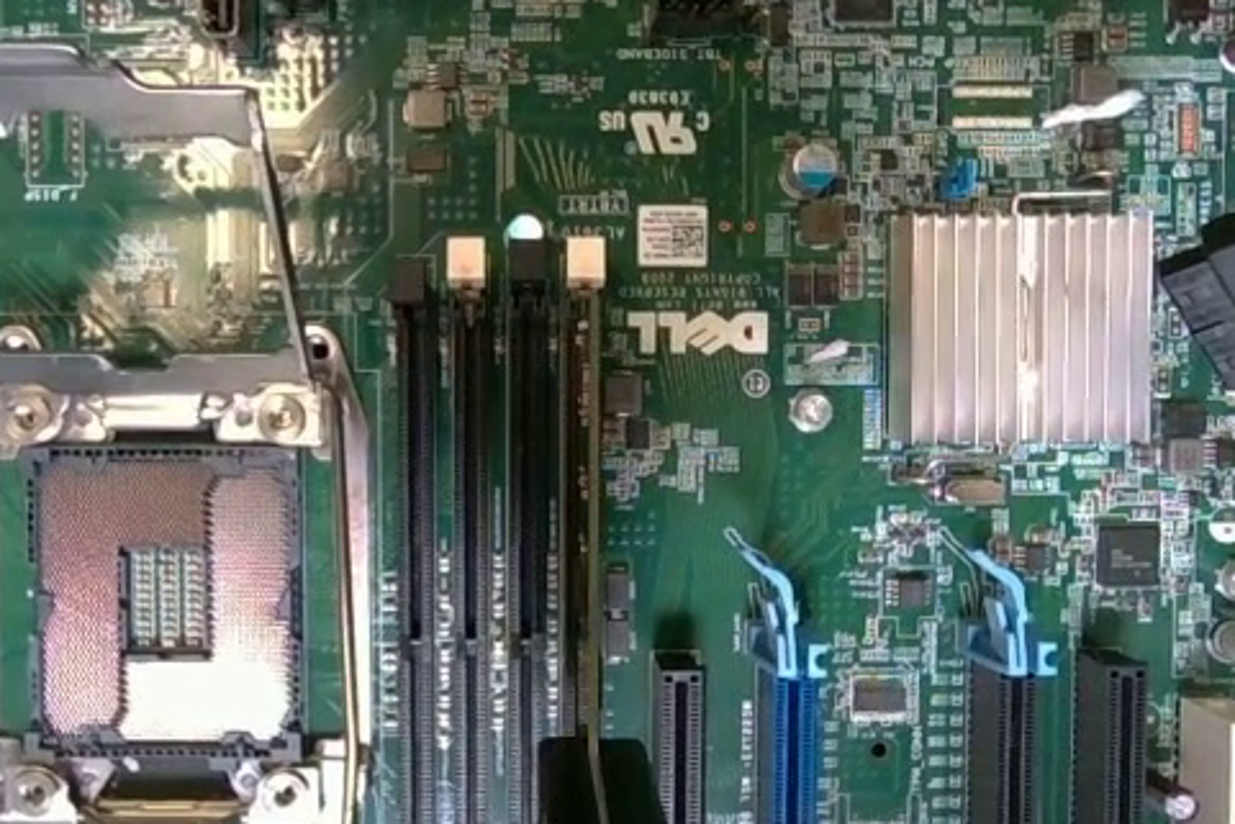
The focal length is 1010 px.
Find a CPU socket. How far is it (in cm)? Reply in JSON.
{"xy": [170, 596], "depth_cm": 19.1}
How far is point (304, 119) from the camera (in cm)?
19.0
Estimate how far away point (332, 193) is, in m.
0.19
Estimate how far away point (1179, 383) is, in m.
0.19
